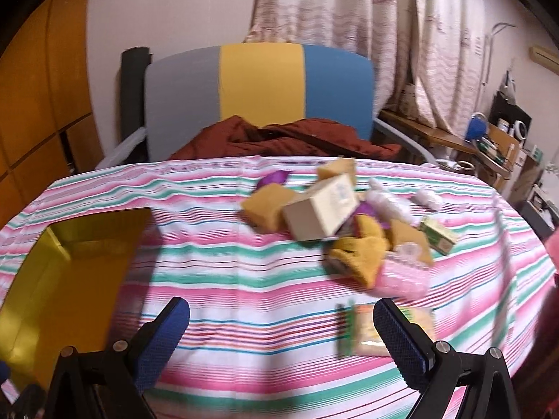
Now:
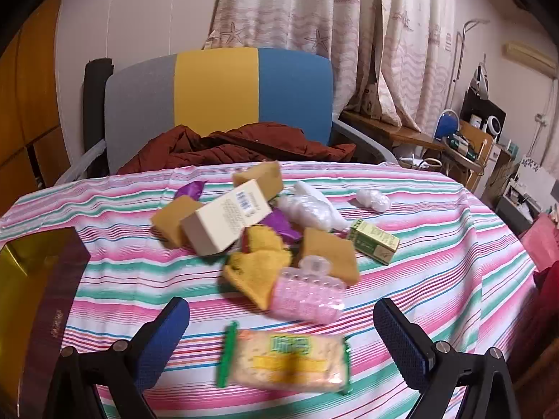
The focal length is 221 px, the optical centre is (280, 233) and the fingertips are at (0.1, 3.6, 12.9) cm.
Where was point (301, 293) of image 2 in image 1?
[402, 272]
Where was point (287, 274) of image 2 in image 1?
[391, 257]
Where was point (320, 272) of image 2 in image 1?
[413, 256]
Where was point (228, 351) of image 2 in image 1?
[350, 324]
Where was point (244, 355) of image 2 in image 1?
[365, 326]
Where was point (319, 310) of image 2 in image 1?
[415, 287]
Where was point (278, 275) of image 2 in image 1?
[383, 258]
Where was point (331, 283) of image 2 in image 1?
[421, 266]
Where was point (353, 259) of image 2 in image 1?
[427, 248]
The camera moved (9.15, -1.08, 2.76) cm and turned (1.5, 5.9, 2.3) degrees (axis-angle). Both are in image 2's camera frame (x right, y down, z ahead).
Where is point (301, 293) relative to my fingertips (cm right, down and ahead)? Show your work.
Same point in image 1: (402, 272)
Lens distortion: too large to triangulate
Estimated depth ≈ 19.2 cm
Right of the camera = (x - centre x) * depth / focal length = (301 - 280) * 19.2 / 221 = 1.8 cm
Down from the camera = (y - centre y) * depth / focal length = (293 - 233) * 19.2 / 221 = 5.2 cm
Offset = (right, down, depth) - fingertips = (1.8, 5.2, 19.2) - (0.1, 3.6, 12.9) = (1.7, 1.6, 6.3) cm
Between the fingers? no
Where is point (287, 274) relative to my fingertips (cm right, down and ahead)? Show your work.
Same point in image 1: (391, 257)
Lens distortion: too large to triangulate
Estimated depth ≈ 20.3 cm
Right of the camera = (x - centre x) * depth / focal length = (287 - 280) * 20.3 / 221 = 0.6 cm
Down from the camera = (y - centre y) * depth / focal length = (274 - 233) * 20.3 / 221 = 3.8 cm
Offset = (right, down, depth) - fingertips = (0.6, 3.8, 20.3) - (0.1, 3.6, 12.9) = (0.5, 0.2, 7.4) cm
Between the fingers? no
